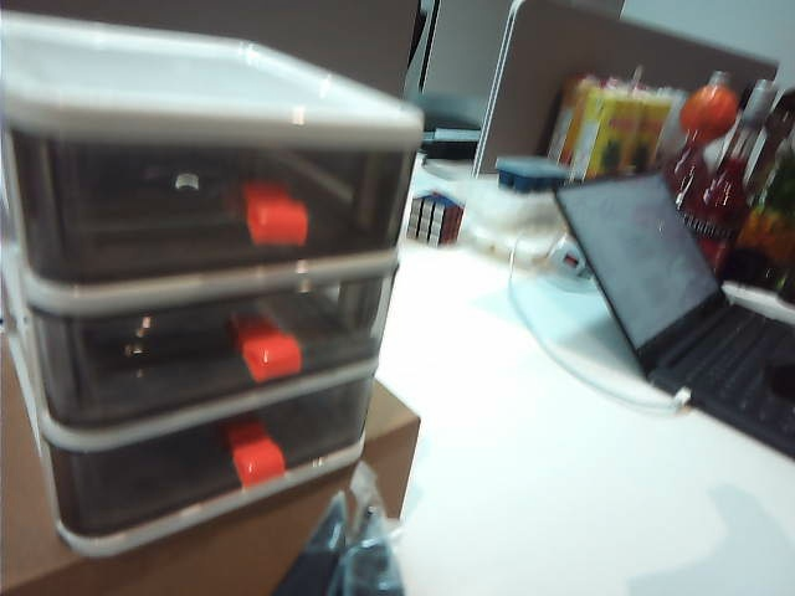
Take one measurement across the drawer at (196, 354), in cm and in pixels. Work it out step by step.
Physical size ≈ 12.6 cm
Edge pixels: (42, 371), (380, 336)
Size in the image = sqrt((380 - 42)^2 + (371 - 336)^2) = 340 px
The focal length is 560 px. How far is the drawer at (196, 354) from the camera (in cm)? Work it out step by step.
Depth = focal length * physical size / size in the image = 560 * 12.6 / 340 = 20.8 cm
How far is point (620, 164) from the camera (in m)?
1.047
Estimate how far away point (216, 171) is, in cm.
18.1
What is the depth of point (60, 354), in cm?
17.5
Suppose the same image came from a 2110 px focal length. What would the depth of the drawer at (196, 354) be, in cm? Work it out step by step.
Depth = focal length * physical size / size in the image = 2110 * 12.6 / 340 = 78.2 cm
